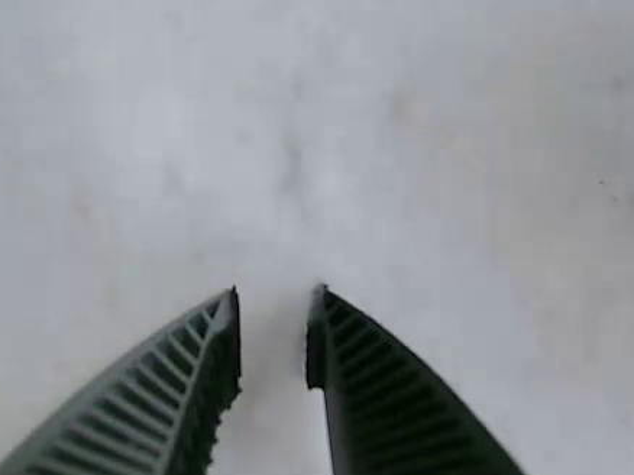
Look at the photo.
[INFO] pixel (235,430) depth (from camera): 5 inches
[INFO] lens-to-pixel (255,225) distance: 5 inches
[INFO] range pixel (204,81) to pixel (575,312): 3 inches
